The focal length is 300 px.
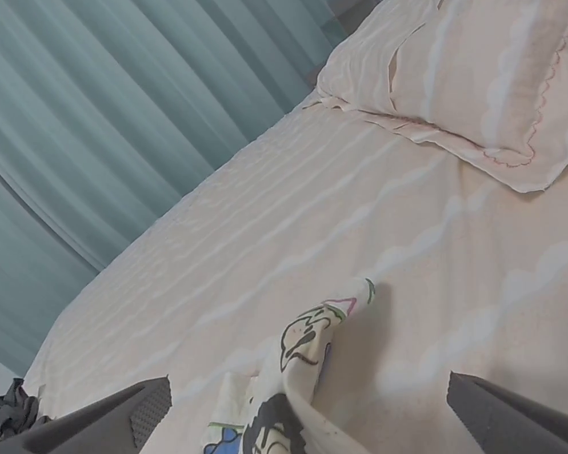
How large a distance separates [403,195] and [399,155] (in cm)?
7.1

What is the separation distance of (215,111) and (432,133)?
44.39 inches

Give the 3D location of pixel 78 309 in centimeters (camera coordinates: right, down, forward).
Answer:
(-78.4, 30.7, 97.1)

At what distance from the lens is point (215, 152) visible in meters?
1.293

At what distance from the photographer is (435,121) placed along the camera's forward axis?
0.252 meters

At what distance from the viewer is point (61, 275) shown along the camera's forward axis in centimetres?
143.8

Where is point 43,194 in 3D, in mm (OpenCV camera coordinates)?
(-1212, -170, 1251)

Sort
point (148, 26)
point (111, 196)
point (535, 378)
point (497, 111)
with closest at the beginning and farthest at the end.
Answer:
point (535, 378), point (497, 111), point (148, 26), point (111, 196)

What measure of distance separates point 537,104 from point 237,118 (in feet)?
3.971

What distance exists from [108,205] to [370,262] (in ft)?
4.772

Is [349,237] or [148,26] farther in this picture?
[148,26]

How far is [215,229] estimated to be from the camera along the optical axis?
51.4 cm

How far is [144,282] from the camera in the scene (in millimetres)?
587

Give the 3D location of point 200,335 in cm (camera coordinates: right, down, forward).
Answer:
(-8.6, 11.0, 28.5)

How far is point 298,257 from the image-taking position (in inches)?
10.77

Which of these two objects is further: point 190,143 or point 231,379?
point 190,143

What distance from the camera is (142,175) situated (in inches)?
50.79

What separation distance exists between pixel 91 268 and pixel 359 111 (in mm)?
1590

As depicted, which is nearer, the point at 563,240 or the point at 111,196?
the point at 563,240

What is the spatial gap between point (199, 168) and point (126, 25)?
704 millimetres

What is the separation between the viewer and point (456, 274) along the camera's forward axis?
0.496 ft

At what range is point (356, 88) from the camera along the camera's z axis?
0.441 metres

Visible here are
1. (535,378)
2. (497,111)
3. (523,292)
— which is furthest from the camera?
(497,111)
